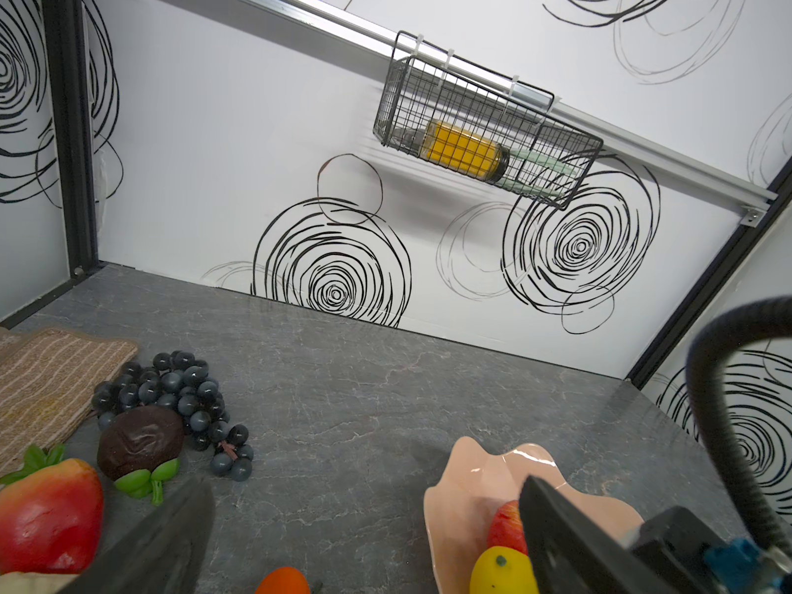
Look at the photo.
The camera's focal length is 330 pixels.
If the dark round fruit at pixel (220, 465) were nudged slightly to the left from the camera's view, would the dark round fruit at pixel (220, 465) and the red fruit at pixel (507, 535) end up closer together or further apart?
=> further apart
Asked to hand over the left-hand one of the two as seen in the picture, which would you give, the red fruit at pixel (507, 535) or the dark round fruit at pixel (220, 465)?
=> the dark round fruit
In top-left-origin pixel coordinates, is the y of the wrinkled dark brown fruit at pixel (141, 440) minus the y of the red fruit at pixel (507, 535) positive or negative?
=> negative
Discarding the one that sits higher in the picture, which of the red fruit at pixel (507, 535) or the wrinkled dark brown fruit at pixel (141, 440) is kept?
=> the red fruit
